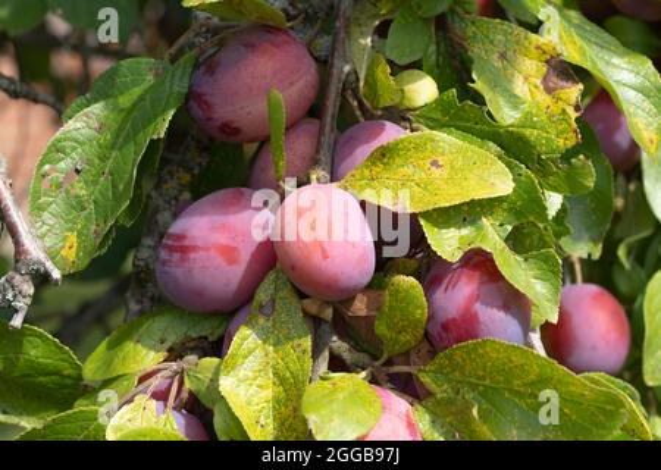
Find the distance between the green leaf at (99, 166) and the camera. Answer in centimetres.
59.7 centimetres
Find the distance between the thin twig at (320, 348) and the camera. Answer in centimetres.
56.7 centimetres
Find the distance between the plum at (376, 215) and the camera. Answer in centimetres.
56.7 centimetres
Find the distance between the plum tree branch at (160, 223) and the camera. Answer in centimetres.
66.0 centimetres
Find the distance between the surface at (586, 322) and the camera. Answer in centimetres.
67.5 centimetres
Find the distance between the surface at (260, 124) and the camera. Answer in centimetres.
59.5 centimetres
